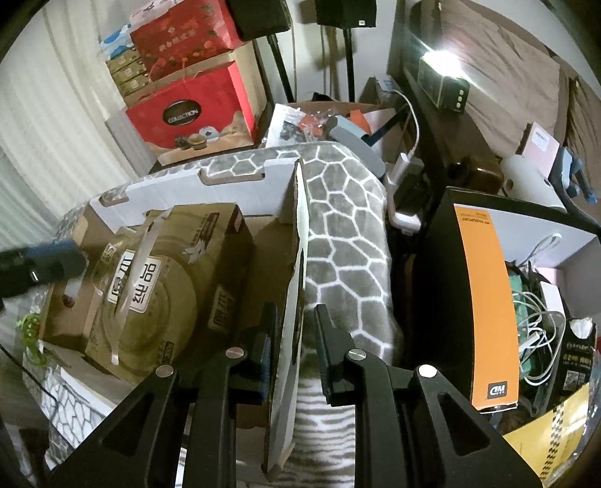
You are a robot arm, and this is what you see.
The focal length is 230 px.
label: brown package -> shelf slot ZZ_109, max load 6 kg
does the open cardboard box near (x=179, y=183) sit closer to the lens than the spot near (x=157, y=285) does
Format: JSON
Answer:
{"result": false}
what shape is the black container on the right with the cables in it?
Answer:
rectangular, like a box
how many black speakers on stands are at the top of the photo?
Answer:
two
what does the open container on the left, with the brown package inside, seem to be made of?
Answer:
cardboard
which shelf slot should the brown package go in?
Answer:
the brown package should go in shelf slot ZZ_109.
